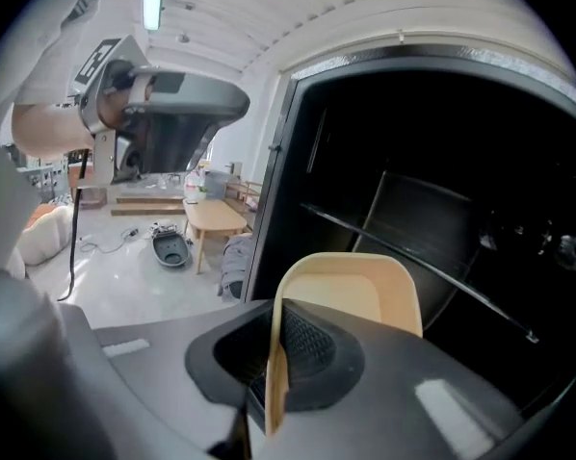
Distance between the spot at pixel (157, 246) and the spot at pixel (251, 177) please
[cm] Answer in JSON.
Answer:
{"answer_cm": 156}
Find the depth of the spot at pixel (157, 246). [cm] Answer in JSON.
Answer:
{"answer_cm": 99}
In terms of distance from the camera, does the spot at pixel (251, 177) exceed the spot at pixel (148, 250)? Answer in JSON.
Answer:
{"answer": true}
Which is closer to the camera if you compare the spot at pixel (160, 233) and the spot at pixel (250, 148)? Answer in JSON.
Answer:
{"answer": "spot at pixel (160, 233)"}
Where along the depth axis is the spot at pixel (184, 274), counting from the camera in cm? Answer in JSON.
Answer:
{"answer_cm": 94}
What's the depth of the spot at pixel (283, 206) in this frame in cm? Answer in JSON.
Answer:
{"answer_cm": 17}
